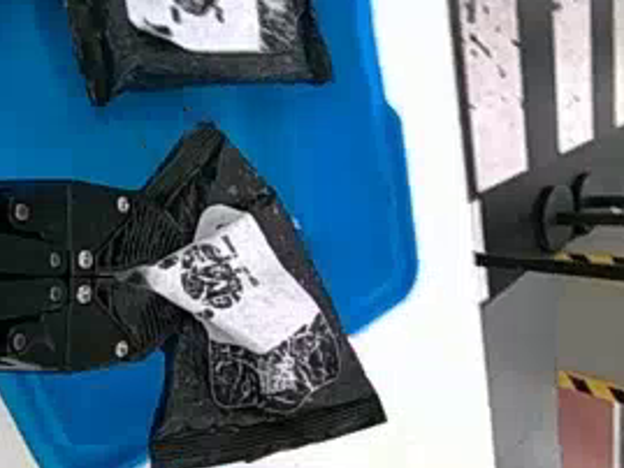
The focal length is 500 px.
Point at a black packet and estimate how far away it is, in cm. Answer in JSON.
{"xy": [131, 61], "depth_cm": 23.2}
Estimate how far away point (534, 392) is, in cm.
244.0
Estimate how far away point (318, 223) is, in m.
0.35
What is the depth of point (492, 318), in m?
2.09
